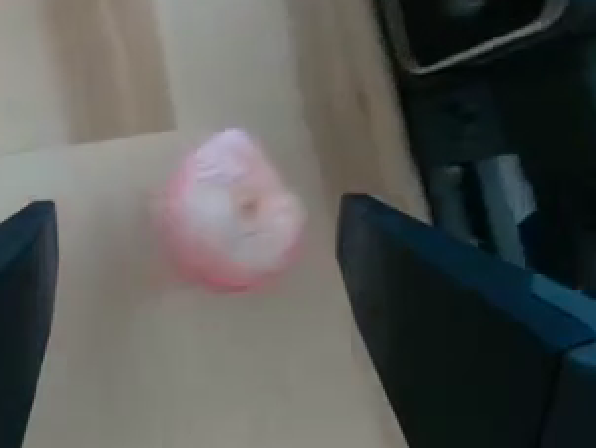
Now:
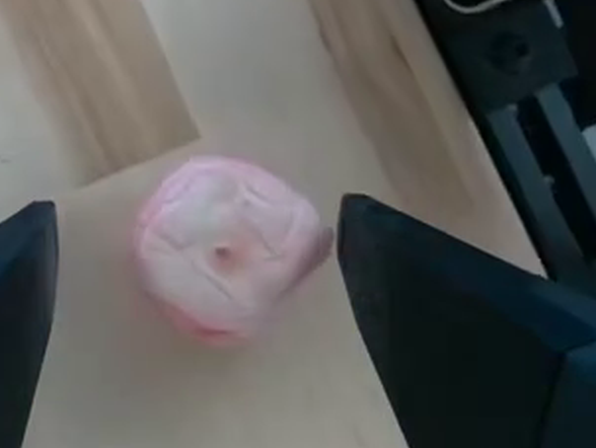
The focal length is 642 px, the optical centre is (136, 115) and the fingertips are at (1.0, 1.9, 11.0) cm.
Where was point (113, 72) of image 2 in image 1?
[117, 59]
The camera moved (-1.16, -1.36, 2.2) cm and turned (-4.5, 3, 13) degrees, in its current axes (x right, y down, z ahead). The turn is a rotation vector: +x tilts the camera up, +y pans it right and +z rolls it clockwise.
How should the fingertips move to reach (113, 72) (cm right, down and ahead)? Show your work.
Same point in image 1: (117, 59)
Lens distortion: small
Corrected for the turn = (117, 59) rotated by (4.5, -3, -13) degrees = (65, 18)
Parallax in y = 18 - 72 = -54 px
Pixels from centre = 18 - 115 = -97 px
Depth = (focal length * move down - pixels from centre * move ahead) / parallax = (642 * (-1.36) - (-97) * 2.2) / (-54) = (-873.12 - (-213.4)) / (-54) = -659.72 / (-54) = 12.2 cm
Right of the camera = (x - centre x) * depth / focal length = (113 - 136) * 12.2 / 642 = -0.4 cm
Down from the camera = (y - centre y) * depth / focal length = (72 - 115) * 12.2 / 642 = -0.8 cm
From the fingertips = (right, down, depth) - fingertips = (-0.4, -0.8, 12.2) - (1.0, 1.9, 11.0) = (-1.4, -2.7, 1.2) cm
Would closing now pinch that exact spot? no
